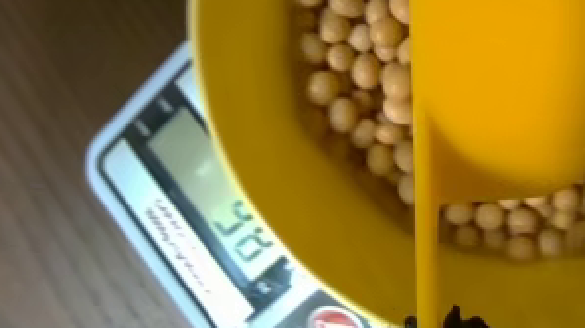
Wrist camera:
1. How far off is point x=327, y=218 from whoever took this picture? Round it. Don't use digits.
Sixteen centimetres
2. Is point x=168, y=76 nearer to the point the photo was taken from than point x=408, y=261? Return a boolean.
False
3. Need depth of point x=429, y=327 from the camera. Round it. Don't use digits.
Eight centimetres
